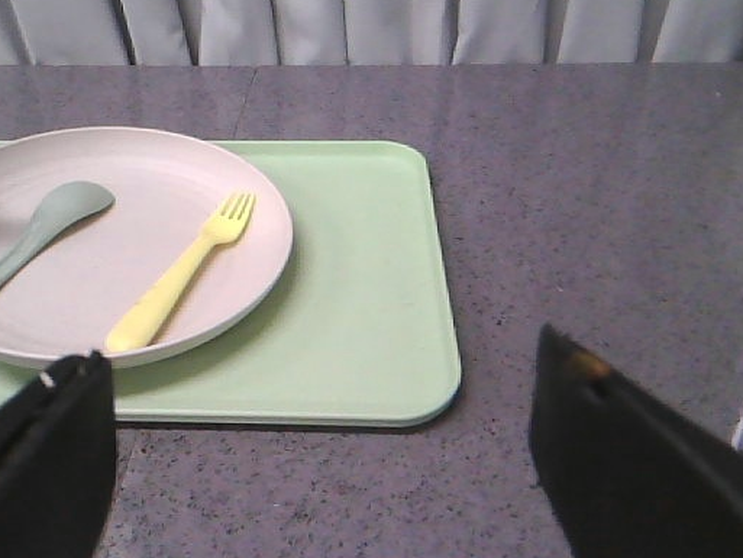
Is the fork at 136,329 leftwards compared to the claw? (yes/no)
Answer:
Yes.
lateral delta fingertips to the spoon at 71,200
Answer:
Roughly 16.8 cm to the left.
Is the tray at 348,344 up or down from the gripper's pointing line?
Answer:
For pointing at the tray at 348,344, the required vertical shift in gripper coordinates is down.
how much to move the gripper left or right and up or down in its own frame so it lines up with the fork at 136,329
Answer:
It's 9.7 cm to the left and 13.2 cm down in the gripper's frame.
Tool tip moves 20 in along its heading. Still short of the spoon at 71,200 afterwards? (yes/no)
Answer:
No.
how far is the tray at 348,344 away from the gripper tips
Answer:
roughly 27.9 cm
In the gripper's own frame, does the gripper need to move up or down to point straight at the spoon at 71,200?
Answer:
Move down.
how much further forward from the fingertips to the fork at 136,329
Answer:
24.6 cm from the fingertips.
